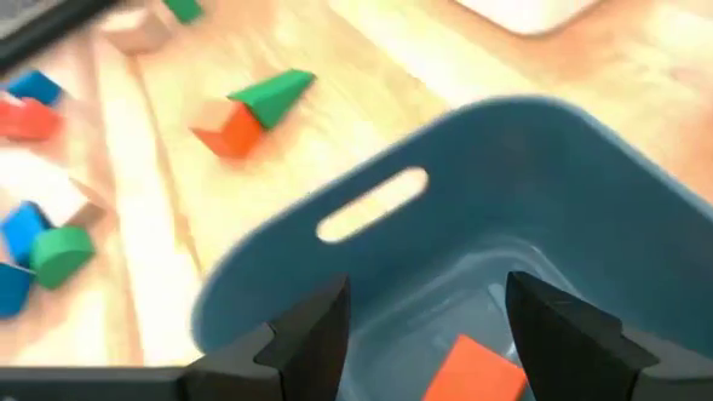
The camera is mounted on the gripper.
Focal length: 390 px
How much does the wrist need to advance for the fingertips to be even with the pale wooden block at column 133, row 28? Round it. 0.34 m.
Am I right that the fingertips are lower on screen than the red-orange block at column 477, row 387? No.
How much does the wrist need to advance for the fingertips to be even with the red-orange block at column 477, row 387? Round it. 0.02 m.
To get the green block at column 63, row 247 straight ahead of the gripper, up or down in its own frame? Down.
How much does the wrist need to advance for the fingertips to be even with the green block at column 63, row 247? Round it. 0.15 m.
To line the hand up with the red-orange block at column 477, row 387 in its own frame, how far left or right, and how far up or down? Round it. Right 0.02 m, down 0.05 m.
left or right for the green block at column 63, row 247 Left.
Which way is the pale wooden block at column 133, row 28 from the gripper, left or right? Left.
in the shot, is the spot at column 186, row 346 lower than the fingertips Yes.
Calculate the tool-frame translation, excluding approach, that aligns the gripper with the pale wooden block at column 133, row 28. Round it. Left 0.27 m, up 0.10 m.
